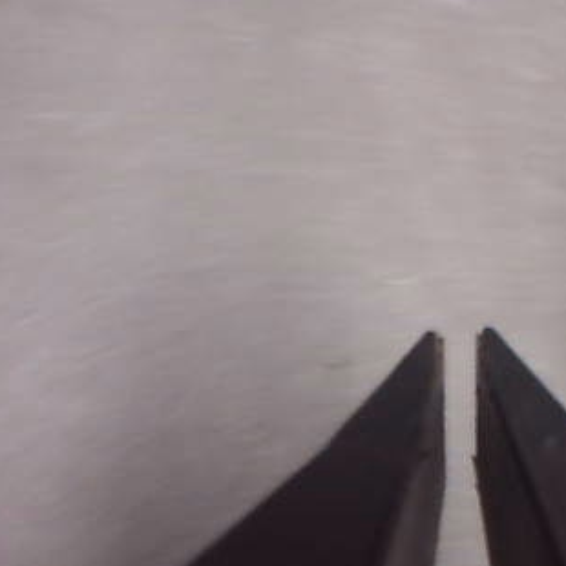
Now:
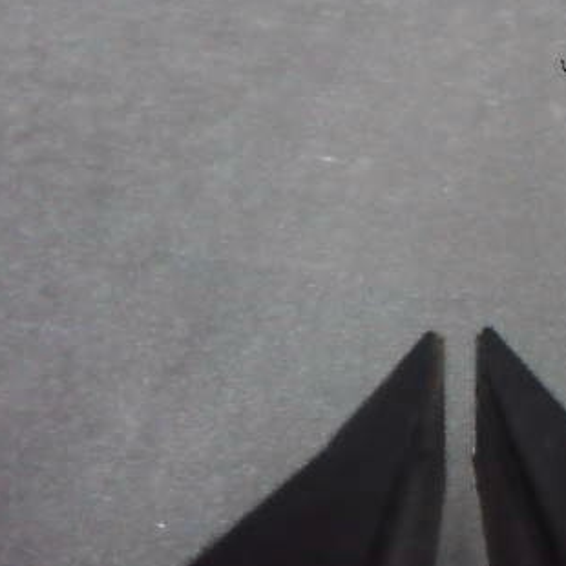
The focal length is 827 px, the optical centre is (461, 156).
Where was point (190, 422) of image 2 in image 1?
out of view
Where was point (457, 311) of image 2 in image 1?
[199, 286]
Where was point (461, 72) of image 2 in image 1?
[209, 1]
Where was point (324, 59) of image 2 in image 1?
out of view
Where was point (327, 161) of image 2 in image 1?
[56, 120]
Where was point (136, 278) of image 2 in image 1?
out of view
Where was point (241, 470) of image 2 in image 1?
out of view
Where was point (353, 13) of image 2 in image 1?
out of view
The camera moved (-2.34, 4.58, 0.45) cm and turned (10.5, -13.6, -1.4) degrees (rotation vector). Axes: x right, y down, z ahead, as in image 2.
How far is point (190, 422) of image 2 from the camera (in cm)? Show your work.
In image 1: out of view, so can't triangulate
Estimated depth ~ 24.6 cm
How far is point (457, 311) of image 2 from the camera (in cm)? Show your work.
In image 1: (199, 286)
Lens distortion: small
Without the rotation = (199, 286) rotated by (-10.5, 13.6, 1.4) degrees = (392, 434)
Shift in y = 434 - 311 = 123 px
Pixels from centre = 434 - 156 = 278 px
Depth = (focal length * move down - pixels from centre * move ahead) / shift = (827 * 4.58 - 278 * 0.45) / 123 = (3787.66 - 125.1) / 123 = 3662.56 / 123 = 29.8 cm
